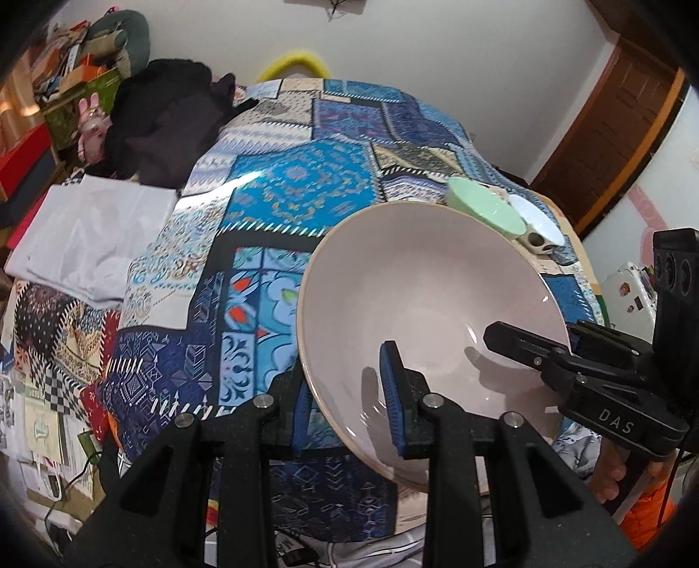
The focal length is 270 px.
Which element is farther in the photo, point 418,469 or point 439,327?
point 439,327

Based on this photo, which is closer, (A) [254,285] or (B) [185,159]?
(A) [254,285]

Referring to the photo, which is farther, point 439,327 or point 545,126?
point 545,126

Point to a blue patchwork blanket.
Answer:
[301, 183]

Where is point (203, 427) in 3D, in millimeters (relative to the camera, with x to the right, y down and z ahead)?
(-45, 44, 64)

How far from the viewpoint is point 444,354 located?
146 mm

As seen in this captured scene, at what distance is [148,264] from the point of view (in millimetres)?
246

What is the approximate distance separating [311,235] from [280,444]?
25.4cm

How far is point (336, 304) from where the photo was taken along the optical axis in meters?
0.117

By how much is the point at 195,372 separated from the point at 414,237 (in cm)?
18.8

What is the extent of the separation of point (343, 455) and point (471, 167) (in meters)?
0.638

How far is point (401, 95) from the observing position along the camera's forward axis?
0.696 meters

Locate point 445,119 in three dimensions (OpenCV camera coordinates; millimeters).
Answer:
(311, -532, 721)

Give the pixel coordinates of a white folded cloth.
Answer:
(91,231)

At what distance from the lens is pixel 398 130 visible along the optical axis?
606 millimetres

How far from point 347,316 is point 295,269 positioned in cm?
15.0

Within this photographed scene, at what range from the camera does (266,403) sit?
74 mm

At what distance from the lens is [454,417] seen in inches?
2.58

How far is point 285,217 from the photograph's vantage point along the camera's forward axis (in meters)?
0.301
